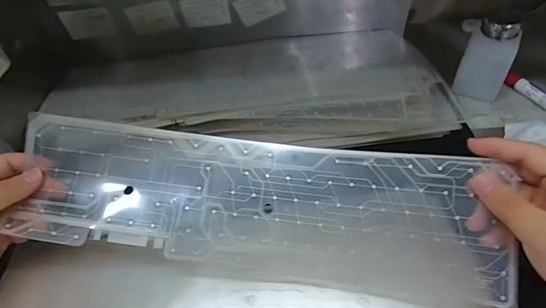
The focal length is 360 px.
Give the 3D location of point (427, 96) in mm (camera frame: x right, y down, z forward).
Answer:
(184, -68, 430)

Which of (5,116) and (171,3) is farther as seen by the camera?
(171,3)

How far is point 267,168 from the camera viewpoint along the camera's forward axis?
33.1 cm

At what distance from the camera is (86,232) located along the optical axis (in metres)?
0.32

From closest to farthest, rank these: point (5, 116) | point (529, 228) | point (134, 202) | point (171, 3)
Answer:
point (529, 228)
point (134, 202)
point (5, 116)
point (171, 3)

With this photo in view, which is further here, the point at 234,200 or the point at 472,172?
the point at 234,200

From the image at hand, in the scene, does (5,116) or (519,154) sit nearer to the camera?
(519,154)

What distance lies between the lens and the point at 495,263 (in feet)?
0.90

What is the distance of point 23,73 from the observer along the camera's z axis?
0.42 metres

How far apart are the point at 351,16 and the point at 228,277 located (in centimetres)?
35.7

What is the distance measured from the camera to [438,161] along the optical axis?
0.30 meters

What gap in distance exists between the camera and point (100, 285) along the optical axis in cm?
33.4

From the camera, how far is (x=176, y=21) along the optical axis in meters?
0.48

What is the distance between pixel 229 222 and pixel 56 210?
0.15 metres

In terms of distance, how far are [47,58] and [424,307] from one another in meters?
0.51

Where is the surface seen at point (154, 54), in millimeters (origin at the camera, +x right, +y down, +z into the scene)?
(-169, -142, 518)

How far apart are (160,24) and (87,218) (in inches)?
11.17

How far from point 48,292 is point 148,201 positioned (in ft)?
0.41

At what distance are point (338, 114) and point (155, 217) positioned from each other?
214 millimetres

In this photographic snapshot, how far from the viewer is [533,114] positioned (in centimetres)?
43.4

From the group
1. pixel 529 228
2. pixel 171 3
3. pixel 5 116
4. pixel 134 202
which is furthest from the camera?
pixel 171 3

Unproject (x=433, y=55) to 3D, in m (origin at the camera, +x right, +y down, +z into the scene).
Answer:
(0.232, -0.142, 0.521)

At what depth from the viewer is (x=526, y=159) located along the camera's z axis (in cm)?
26.0
